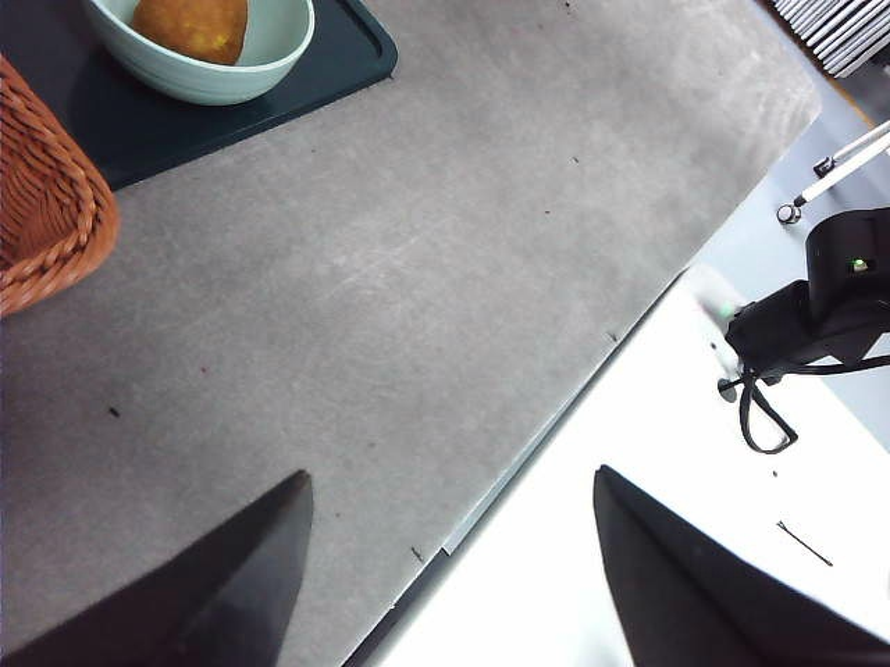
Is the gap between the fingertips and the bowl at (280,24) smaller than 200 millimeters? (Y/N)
N
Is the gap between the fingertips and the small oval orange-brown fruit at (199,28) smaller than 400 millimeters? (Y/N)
Y
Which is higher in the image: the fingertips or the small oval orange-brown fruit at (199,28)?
the small oval orange-brown fruit at (199,28)
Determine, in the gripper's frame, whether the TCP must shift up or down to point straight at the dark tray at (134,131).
up
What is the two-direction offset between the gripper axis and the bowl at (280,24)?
left 105 millimeters / up 112 millimeters
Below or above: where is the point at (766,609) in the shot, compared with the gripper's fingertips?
below
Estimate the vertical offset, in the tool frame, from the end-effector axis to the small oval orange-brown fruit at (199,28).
up 105 millimeters
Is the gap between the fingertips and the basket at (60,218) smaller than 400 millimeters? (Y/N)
Y
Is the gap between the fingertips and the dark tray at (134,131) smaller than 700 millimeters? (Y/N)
Y
